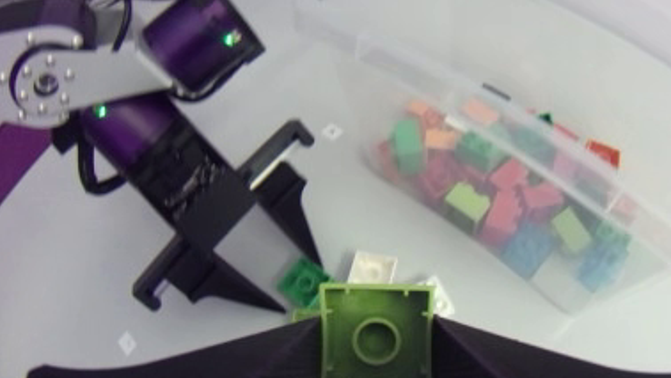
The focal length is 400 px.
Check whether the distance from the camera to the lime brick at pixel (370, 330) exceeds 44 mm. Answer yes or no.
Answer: yes
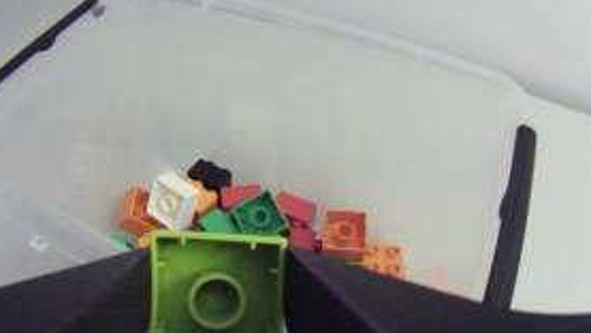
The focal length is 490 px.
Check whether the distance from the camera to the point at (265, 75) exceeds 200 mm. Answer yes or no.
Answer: yes
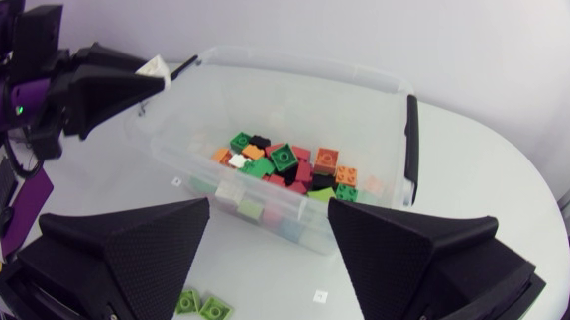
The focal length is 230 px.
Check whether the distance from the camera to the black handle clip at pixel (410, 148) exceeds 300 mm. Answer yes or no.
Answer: no
